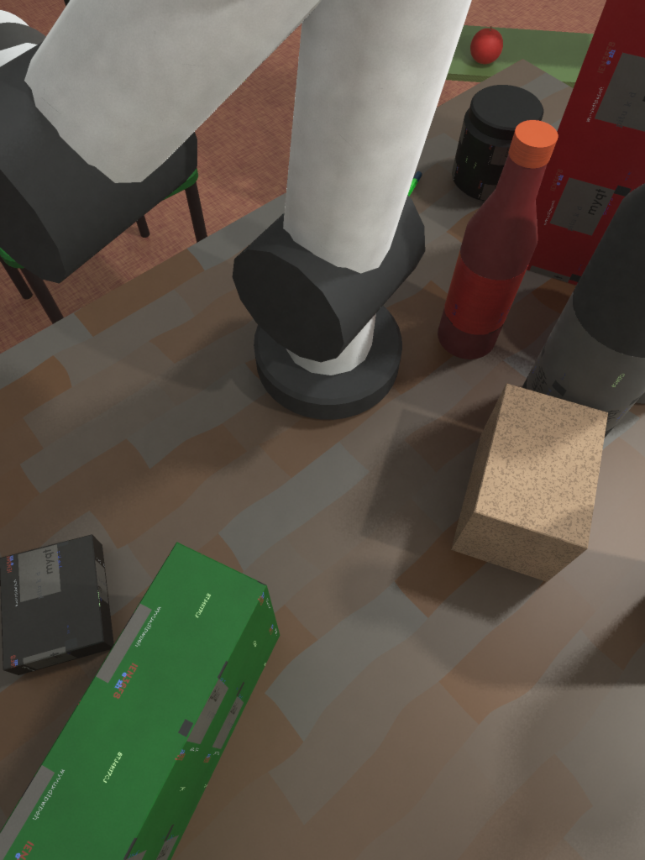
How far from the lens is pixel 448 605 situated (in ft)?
1.655

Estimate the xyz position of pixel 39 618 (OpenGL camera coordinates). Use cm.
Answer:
(-21.5, -14.3, -46.8)

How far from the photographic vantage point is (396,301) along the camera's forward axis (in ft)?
2.162

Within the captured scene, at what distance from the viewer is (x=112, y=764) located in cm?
31.3

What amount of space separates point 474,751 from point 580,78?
20.97 inches

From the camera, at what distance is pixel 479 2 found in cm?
248.3

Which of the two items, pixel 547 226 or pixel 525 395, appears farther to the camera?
pixel 547 226

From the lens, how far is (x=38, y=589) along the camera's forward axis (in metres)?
0.479

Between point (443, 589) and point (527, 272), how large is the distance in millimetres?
372

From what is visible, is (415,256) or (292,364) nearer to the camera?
(415,256)

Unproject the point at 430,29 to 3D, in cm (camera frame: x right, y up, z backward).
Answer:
(5.1, 18.9, -29.1)

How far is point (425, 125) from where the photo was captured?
0.356 meters

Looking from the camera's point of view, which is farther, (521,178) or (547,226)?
(547,226)

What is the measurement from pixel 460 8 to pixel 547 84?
0.666 m

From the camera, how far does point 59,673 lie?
47.6 cm

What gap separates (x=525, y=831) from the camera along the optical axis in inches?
16.92

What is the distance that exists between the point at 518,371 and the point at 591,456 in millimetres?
165
